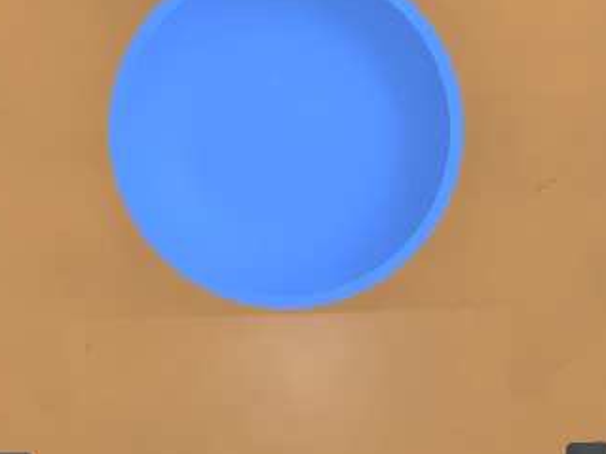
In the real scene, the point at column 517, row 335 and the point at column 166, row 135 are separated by 4 in, point to point.
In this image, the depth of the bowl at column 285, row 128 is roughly 7 in.
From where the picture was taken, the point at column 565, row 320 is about 7 in away.
